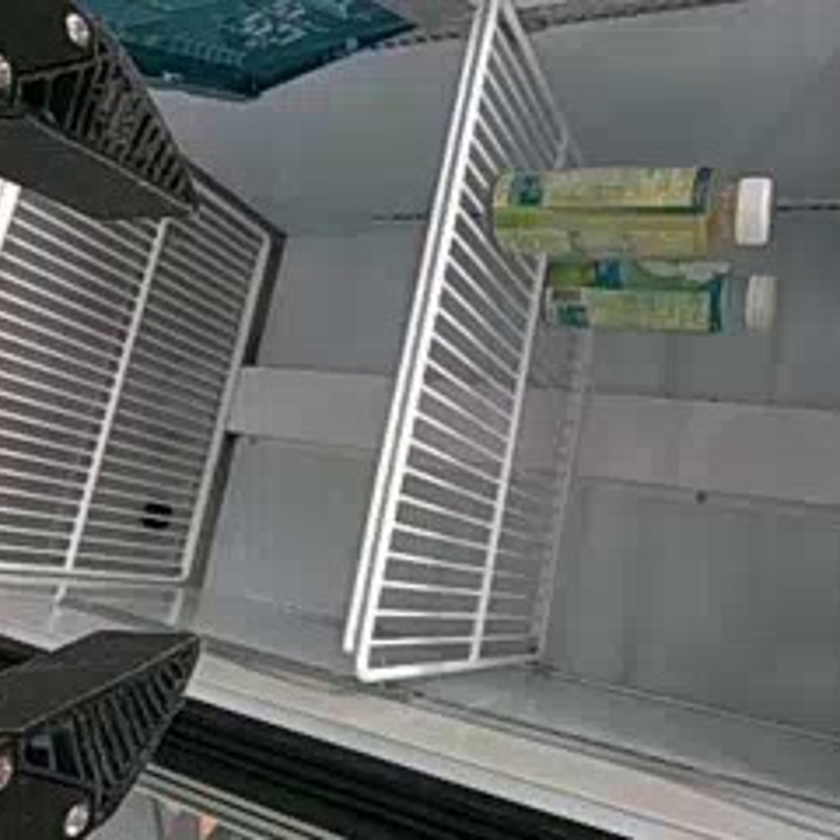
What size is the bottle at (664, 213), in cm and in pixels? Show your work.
Physical size ≈ 17.6 cm
Edge pixels: (491, 213), (771, 213)
Apparent size = 771 - 491 = 280 px
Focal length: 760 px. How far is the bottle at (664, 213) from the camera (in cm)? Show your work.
Depth = focal length × physical size / apparent size = 760 × 17.6 / 280 = 47.8 cm
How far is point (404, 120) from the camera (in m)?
0.698
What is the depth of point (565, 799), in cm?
28.5
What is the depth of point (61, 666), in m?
0.144
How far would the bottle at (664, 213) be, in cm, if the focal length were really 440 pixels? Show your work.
Depth = focal length × physical size / apparent size = 440 × 17.6 / 280 = 27.7 cm
